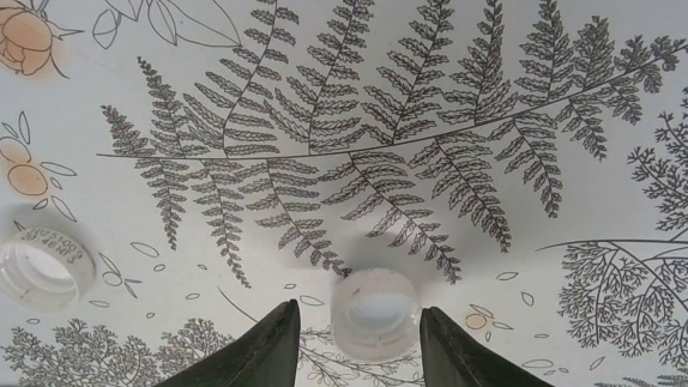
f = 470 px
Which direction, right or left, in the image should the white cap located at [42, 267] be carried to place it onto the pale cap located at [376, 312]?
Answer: right
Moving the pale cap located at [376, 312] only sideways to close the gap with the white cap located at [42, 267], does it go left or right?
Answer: left
